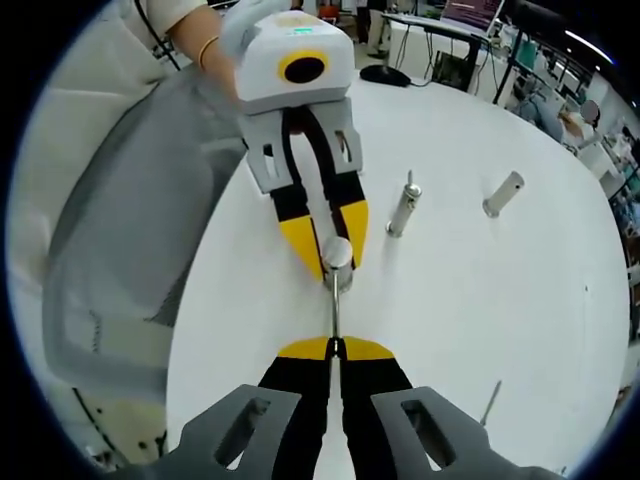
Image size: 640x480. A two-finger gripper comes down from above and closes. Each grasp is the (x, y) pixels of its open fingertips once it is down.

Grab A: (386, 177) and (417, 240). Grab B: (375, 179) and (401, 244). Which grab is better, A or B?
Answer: A

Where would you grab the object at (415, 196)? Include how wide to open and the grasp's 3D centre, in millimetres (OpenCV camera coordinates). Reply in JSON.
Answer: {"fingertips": [[383, 204], [419, 205]], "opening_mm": 33, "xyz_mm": [61, -33, 171]}

